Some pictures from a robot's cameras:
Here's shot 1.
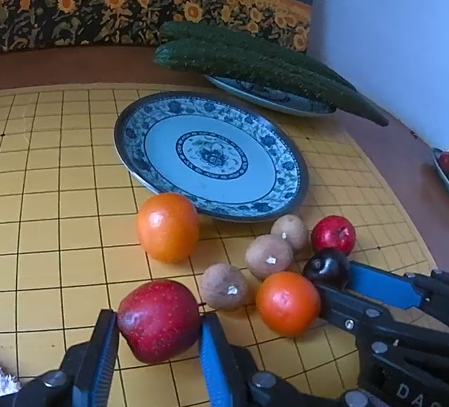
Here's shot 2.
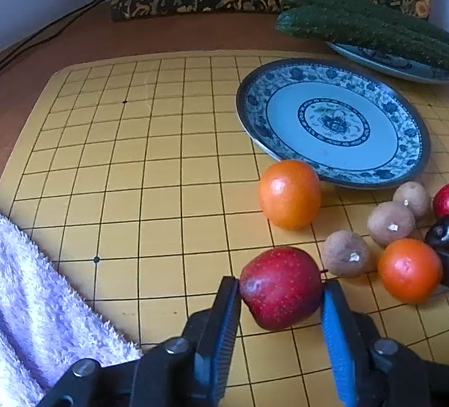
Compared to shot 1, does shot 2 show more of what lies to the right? No
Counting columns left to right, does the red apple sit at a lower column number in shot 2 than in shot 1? No
